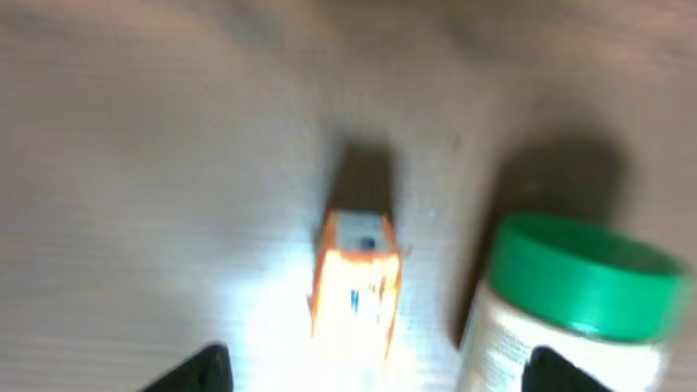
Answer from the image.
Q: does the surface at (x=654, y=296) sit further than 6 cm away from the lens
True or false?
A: True.
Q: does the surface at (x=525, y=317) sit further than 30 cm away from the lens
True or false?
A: False.
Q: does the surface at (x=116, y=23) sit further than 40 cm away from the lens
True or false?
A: False.
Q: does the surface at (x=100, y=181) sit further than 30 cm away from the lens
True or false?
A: False.
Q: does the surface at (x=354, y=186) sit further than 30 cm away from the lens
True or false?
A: False.
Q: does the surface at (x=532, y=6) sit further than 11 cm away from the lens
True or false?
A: True.
